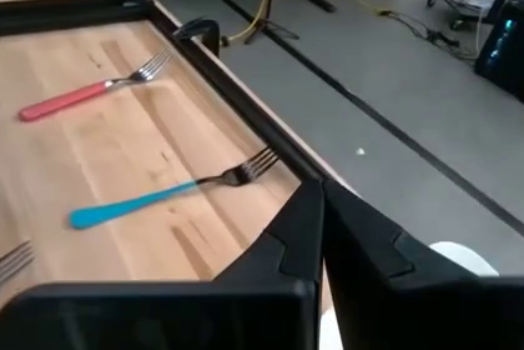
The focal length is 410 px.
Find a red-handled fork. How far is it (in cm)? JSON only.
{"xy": [45, 108], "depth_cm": 43.8}
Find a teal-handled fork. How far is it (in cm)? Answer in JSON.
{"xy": [238, 175], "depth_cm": 41.1}
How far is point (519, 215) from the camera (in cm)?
175.6
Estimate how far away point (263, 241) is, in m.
0.07
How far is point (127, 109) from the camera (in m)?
0.47
